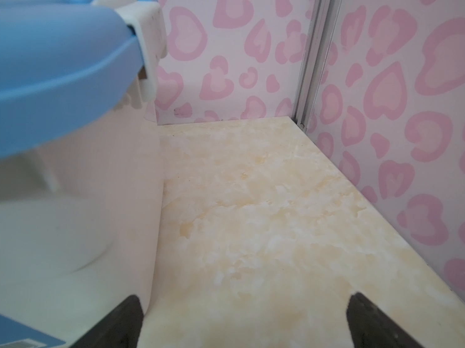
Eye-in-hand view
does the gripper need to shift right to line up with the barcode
no

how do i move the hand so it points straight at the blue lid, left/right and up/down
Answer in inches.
left by 1.8 inches; up by 3.5 inches

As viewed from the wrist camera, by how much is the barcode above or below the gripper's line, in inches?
down by 2.1 inches

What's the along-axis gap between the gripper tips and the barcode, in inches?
approximately 0.6 inches

